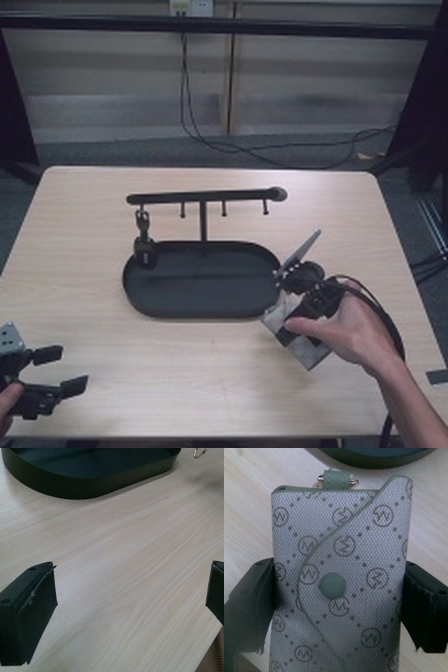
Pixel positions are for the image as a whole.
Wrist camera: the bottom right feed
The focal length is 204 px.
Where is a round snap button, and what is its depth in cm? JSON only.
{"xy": [332, 585], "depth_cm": 7.7}
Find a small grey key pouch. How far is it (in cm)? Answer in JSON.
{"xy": [340, 564], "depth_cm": 7.6}
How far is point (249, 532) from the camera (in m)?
0.186
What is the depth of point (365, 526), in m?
0.073
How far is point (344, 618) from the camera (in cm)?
7.9
